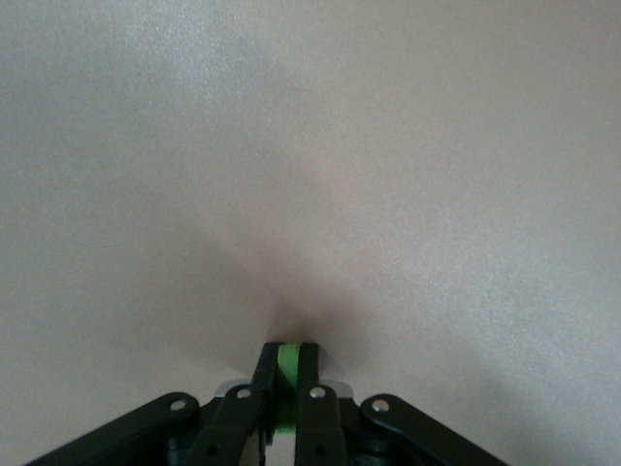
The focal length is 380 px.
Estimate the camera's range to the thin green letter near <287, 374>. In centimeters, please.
13.9 cm from the camera.

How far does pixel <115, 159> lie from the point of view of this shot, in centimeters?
It's about 14.9 cm away.

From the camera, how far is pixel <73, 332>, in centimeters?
Approximately 15.8 cm.

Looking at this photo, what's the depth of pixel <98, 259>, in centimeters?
Somewhere near 15.4 cm.

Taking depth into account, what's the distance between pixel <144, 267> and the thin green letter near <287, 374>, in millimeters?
73 mm

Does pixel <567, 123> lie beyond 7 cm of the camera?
Yes

